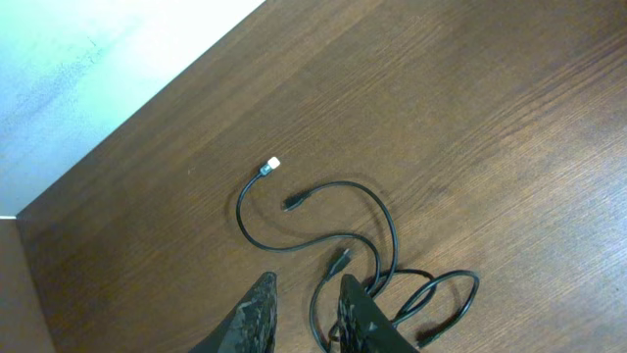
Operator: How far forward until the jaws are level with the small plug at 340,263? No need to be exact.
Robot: 26 centimeters.
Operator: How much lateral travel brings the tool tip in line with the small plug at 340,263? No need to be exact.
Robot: Right 3 centimeters.
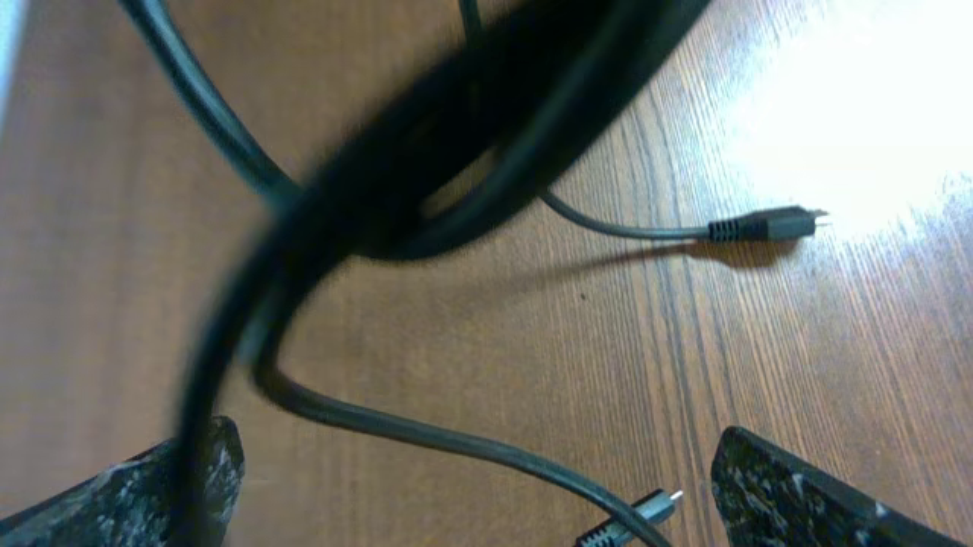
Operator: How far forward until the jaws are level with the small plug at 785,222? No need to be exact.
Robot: 15 centimeters.
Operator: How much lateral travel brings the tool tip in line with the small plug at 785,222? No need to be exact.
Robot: Right 14 centimeters.
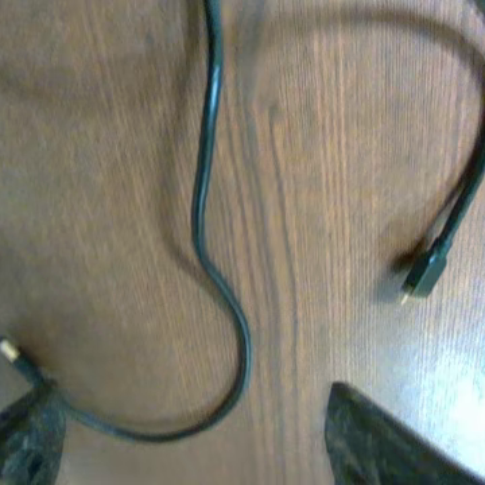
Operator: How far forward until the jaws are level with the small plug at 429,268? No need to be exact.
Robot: 11 centimeters.
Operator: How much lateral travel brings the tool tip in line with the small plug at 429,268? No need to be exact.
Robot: Right 11 centimeters.
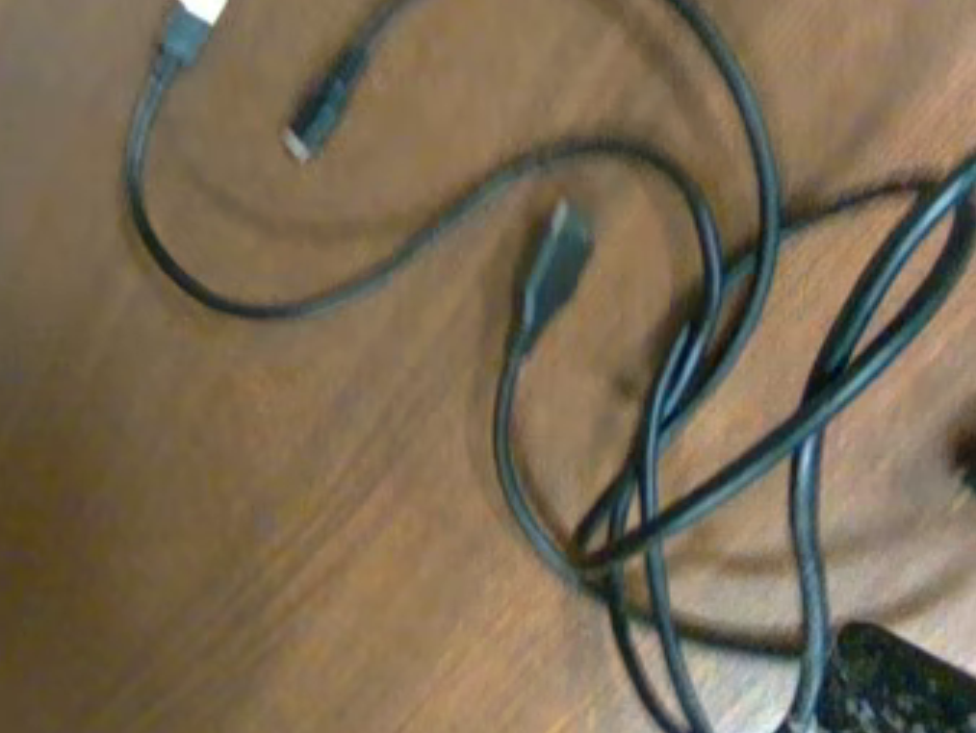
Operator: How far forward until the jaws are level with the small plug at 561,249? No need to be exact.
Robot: 21 centimeters.
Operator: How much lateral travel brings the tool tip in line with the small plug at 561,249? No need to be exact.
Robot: Right 5 centimeters.
